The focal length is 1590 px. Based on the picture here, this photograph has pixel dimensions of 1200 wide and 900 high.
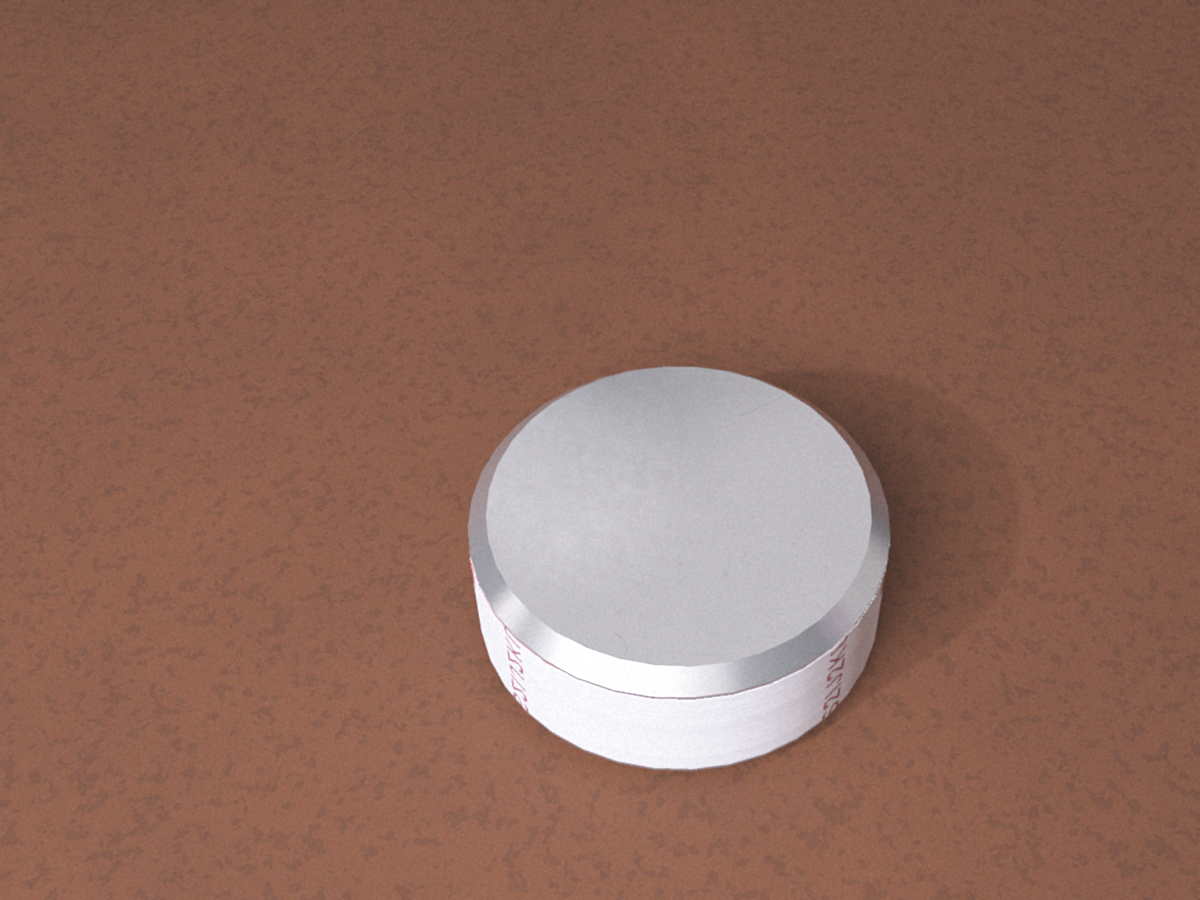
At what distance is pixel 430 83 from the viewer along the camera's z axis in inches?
18.63

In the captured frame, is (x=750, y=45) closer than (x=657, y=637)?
No

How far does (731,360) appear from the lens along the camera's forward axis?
39.4 centimetres

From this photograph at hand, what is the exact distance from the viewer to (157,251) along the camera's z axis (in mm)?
428

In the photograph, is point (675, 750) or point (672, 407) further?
point (672, 407)

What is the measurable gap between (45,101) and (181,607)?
20.0cm

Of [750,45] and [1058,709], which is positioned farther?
[750,45]

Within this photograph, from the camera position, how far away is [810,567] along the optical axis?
1.010ft

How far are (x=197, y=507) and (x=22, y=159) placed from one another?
14.9cm

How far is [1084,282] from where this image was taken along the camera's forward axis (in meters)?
0.407

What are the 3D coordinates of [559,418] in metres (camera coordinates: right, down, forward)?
(-0.009, -0.007, 0.336)

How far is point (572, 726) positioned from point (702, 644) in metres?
0.035

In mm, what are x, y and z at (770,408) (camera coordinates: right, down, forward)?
(36, -9, 335)

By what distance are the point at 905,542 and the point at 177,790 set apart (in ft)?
0.538

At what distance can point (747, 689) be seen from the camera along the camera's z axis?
11.63 inches

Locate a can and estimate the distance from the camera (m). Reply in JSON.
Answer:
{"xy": [679, 566], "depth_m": 0.309}

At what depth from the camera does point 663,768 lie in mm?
314

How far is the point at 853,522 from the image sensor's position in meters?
0.315
